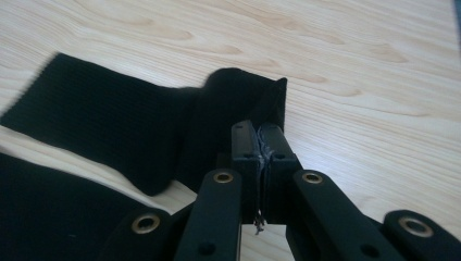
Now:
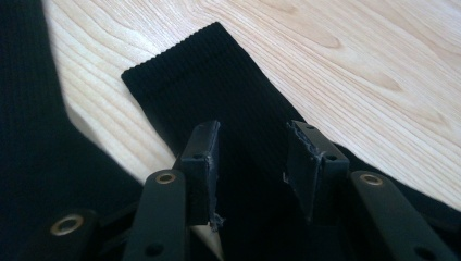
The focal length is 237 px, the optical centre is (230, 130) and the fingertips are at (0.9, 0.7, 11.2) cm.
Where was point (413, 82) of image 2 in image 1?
[249, 44]
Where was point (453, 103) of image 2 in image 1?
[278, 50]
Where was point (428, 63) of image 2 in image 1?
[257, 29]
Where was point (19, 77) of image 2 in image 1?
out of view
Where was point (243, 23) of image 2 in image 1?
[113, 41]
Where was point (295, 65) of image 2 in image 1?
[159, 58]
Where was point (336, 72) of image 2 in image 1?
[191, 54]
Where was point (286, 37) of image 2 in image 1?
[149, 41]
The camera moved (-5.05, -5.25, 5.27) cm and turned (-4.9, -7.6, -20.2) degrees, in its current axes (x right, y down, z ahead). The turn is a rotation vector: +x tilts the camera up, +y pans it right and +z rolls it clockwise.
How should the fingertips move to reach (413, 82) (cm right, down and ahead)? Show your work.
Match in image 1: (249, 44)
Lens distortion: small
With the camera's turn undone = (249, 44) rotated by (4.9, 7.6, 20.2) degrees = (316, 36)
Disparity in x = 316 − 413 = -97 px
Pixels from centre = 316 − 230 = 86 px
Depth = (focal length × move right − pixels from centre × move ahead) ÷ disparity = (237 × (-5.05) − 86 × 5.27) ÷ (-97) = (-1196.85 − 453.22) ÷ (-97) = -1650.07 ÷ (-97) = 17.0 cm
Right of the camera ≈ 13.3 cm
Down from the camera ≈ -3.5 cm
Offset = (right, down, depth) − fingertips = (13.3, -3.5, 17.0) − (0.9, 0.7, 11.2) = (12.4, -4.2, 5.8) cm
Is that point where the fingertips would close? no
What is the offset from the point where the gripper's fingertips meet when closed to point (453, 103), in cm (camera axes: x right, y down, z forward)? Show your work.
Match in image 1: (278, 50)
Lens distortion: small
With the camera's turn undone = (278, 50) rotated by (4.9, 7.6, 20.2) degrees = (344, 52)
Disparity in x = 344 − 453 = -109 px
Pixels from centre = 344 − 230 = 114 px
Depth = (focal length × move right − pixels from centre × move ahead) ÷ disparity = (237 × (-5.05) − 114 × 5.27) ÷ (-109) = (-1196.85 − 600.78) ÷ (-109) = -1797.63 ÷ (-109) = 16.5 cm
Right of the camera ≈ 15.7 cm
Down from the camera ≈ -1.9 cm
Offset = (right, down, depth) − fingertips = (15.7, -1.9, 16.5) − (0.9, 0.7, 11.2) = (14.8, -2.6, 5.3) cm
Is that point where the fingertips would close? no
